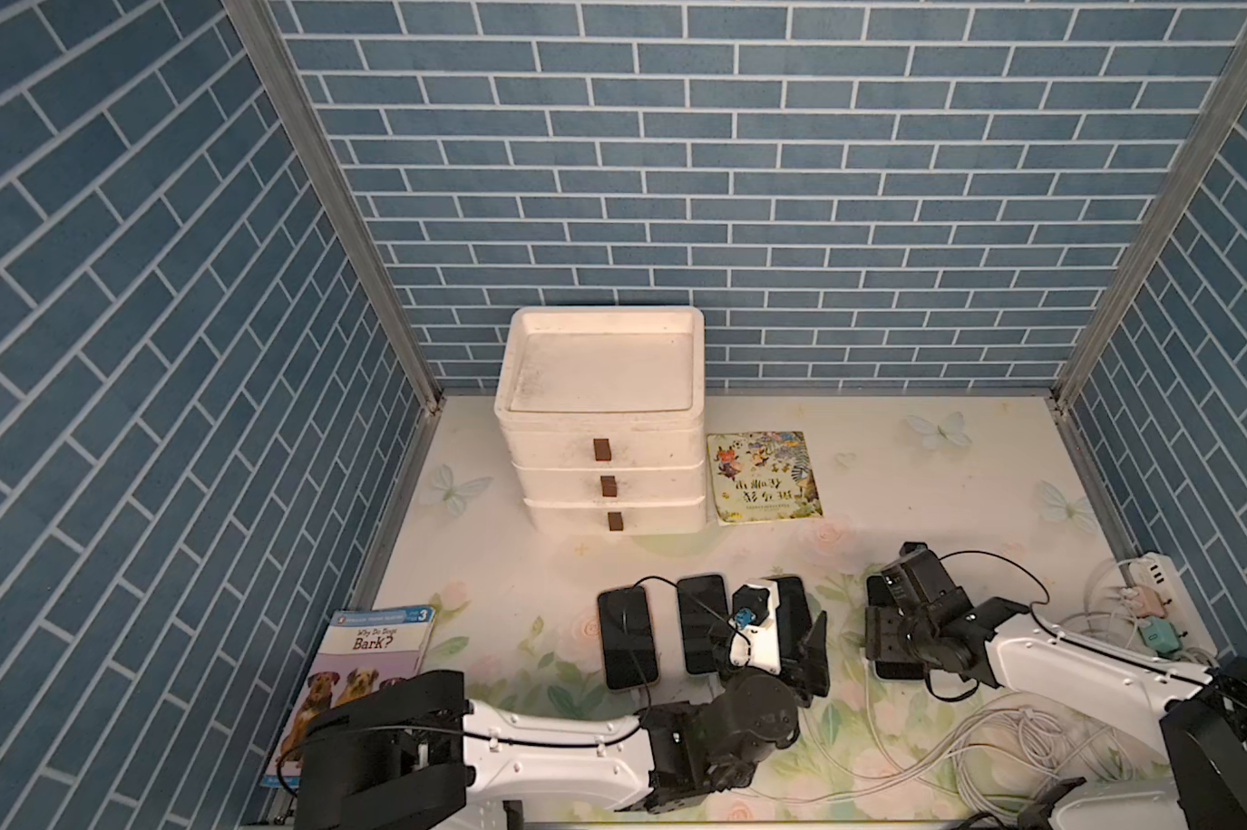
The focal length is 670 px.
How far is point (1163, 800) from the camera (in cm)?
51.6
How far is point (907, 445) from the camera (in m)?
1.168
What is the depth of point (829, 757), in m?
0.829
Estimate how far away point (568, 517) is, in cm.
99.5
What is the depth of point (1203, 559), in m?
0.926
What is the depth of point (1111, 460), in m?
1.145
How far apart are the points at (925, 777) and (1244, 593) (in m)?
0.472
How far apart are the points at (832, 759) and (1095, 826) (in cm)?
30.7
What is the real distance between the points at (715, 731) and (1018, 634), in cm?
29.0
